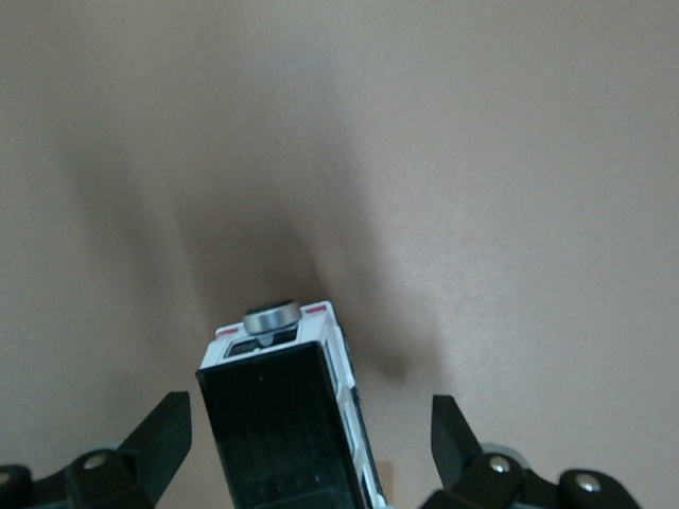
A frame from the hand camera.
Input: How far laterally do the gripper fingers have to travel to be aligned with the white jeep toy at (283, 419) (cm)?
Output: left by 0.8
